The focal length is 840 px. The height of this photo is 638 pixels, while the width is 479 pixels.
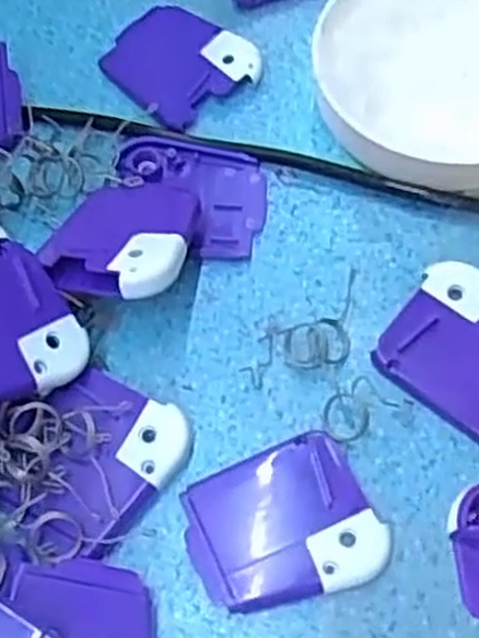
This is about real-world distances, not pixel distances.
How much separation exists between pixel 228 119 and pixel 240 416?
131 millimetres

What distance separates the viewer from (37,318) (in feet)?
0.93

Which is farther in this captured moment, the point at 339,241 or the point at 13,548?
the point at 339,241

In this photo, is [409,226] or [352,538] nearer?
[352,538]

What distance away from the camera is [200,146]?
1.131 feet

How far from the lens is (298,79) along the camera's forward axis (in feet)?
1.18

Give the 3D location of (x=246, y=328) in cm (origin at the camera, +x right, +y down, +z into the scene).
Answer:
(0.3, 0.4, 31.7)

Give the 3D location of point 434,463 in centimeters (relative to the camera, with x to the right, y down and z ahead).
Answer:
(6.8, 5.0, 29.1)

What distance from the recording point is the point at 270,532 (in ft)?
0.91

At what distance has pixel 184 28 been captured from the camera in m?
0.37

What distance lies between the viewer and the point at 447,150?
0.31 m

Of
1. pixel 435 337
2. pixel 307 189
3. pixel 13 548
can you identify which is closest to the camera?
pixel 13 548

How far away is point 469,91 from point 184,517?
0.637ft

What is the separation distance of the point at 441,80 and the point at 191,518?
0.19 metres

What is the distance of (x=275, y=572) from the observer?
0.27 metres

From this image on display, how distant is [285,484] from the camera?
28.5 centimetres

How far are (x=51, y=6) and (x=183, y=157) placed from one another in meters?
0.11

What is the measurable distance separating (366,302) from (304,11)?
0.474 feet

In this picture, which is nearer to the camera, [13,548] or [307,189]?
[13,548]

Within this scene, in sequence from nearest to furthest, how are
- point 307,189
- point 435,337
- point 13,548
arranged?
point 13,548, point 435,337, point 307,189

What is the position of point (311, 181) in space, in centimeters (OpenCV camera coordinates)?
(2.9, -5.5, 33.8)

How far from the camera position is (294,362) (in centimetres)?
30.7

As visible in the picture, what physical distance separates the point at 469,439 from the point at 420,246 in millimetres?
76
